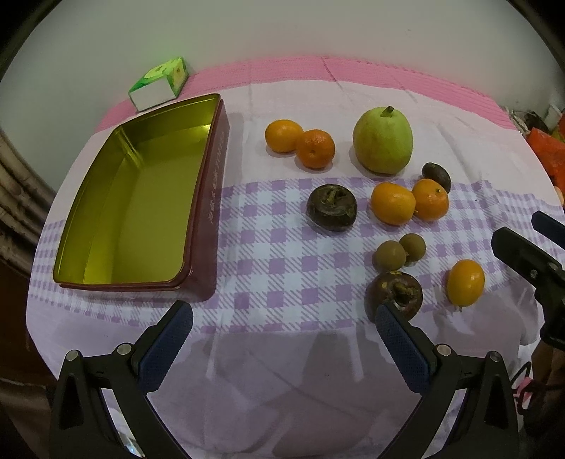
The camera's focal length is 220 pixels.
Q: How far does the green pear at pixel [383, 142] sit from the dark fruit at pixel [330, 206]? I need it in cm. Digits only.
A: 7.9
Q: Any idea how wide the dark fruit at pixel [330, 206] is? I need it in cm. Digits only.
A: 4.0
